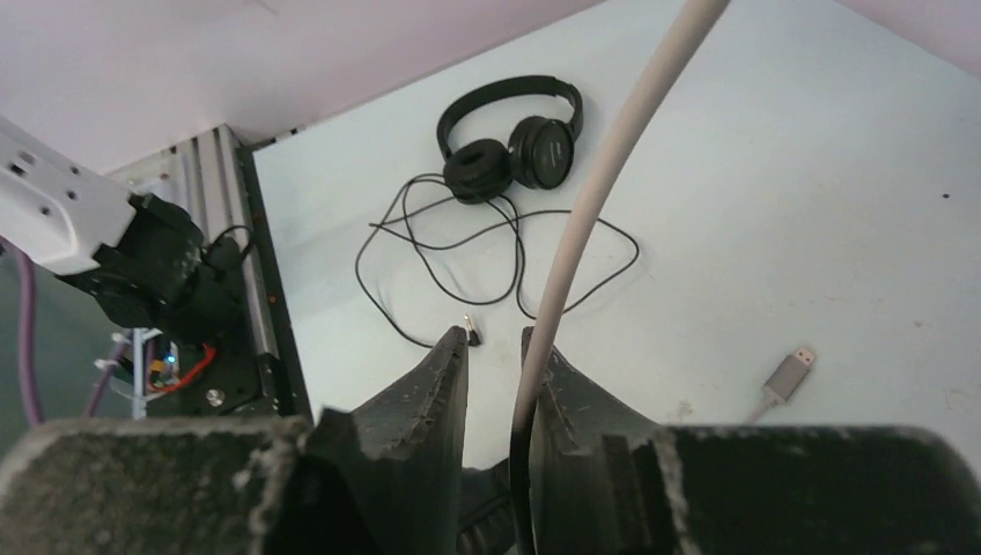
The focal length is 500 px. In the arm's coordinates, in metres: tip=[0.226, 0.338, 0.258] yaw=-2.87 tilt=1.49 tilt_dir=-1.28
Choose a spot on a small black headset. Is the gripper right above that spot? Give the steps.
Small black headset: at (481, 168)
Going straight down, the gripper lands at: (556, 498)
Offset right in the picture ~ -0.047 m
Offset up in the picture ~ 0.280 m
Picture right, in the arm's axes = (cos(yaw), sin(yaw)) = (cos(-2.87), sin(-2.87)) = (-0.963, -0.268)
Picture up, in the arm's axes = (-sin(yaw), cos(yaw)) = (0.268, -0.963)
Move = offset right * picture right + offset up * picture up = -0.047 * (-0.963, -0.268) + 0.280 * (0.268, -0.963) = (0.120, -0.257) m
Target = tip + move = (0.226, 0.338) + (0.120, -0.257) = (0.346, 0.081) m
Distance to move = sqrt(0.120**2 + (-0.257)**2) = 0.284 m
Lined up (within 0.02 m)? 0.284 >= 0.02, so no
